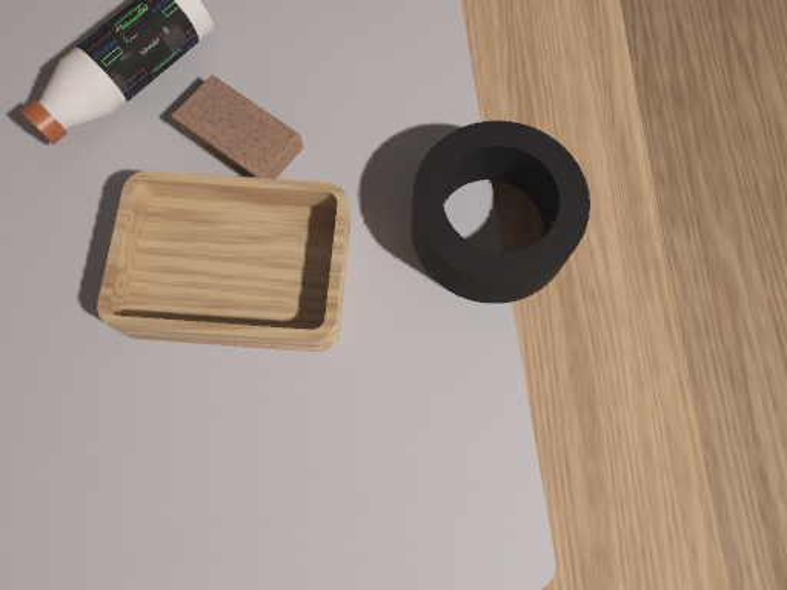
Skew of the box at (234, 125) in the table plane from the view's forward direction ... 53°
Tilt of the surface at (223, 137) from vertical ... 90°
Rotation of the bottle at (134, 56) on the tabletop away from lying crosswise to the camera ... 48°
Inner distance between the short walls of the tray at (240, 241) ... 0.139 m
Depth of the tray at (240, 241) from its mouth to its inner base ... 0.026 m
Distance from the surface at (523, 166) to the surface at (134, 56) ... 0.287 m
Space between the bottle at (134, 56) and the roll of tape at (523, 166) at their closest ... 0.204 m
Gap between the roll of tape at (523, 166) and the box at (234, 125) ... 0.094 m
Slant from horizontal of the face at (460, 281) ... 90°
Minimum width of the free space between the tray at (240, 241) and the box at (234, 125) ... 0.006 m
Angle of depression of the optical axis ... 72°
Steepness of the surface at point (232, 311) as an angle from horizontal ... 0°
